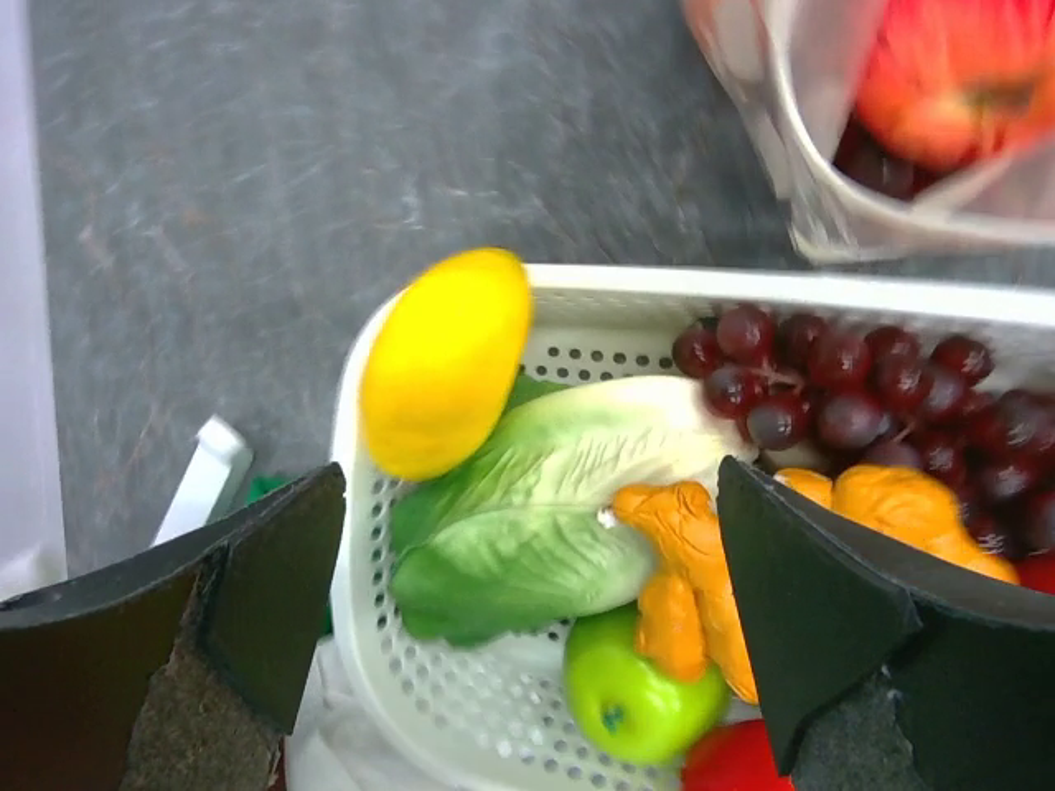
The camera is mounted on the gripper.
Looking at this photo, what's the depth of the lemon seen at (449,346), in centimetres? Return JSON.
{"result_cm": 22.7}

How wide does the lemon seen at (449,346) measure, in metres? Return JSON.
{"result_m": 0.053}

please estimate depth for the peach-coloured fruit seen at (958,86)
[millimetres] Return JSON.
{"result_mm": 169}

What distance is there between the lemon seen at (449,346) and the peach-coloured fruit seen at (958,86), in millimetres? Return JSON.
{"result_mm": 167}

